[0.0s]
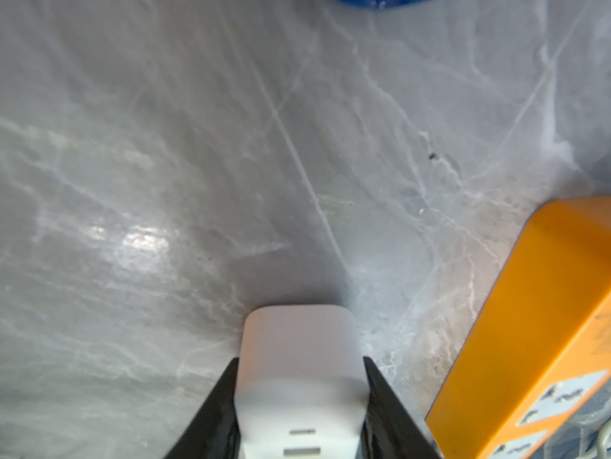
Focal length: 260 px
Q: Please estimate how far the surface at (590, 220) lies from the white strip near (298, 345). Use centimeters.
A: 11 cm
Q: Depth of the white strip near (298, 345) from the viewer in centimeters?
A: 8 cm
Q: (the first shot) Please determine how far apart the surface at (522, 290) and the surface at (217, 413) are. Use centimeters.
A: 12 cm
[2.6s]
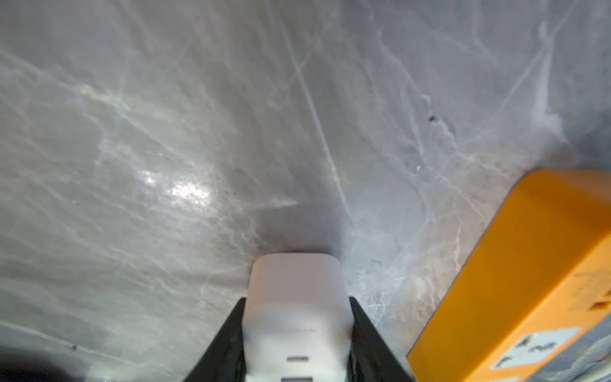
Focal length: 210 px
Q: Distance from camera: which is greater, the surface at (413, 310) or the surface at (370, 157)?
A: the surface at (413, 310)
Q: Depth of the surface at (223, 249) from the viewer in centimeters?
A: 9 cm
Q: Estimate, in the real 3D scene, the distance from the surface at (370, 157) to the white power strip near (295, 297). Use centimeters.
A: 5 cm
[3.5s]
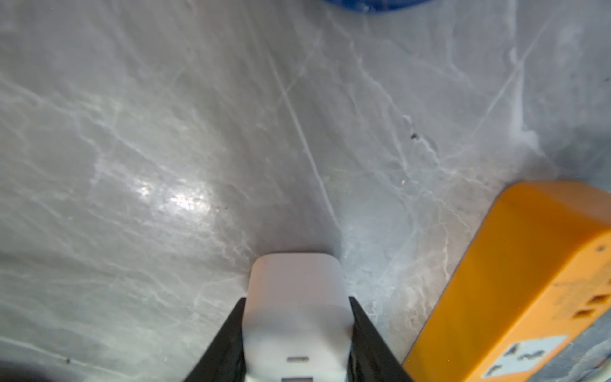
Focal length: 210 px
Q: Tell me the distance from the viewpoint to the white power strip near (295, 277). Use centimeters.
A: 8 cm
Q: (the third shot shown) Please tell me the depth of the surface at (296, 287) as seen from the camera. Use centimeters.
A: 8 cm
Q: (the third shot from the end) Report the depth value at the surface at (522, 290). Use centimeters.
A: 11 cm
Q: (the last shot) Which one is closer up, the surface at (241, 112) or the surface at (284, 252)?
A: the surface at (241, 112)
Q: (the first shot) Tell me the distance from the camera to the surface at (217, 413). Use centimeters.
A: 7 cm
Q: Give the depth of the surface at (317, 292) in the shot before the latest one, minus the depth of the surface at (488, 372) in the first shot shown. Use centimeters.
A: -5 cm
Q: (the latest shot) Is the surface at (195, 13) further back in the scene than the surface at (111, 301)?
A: no
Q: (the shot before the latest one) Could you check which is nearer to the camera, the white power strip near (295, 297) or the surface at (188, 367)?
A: the white power strip near (295, 297)
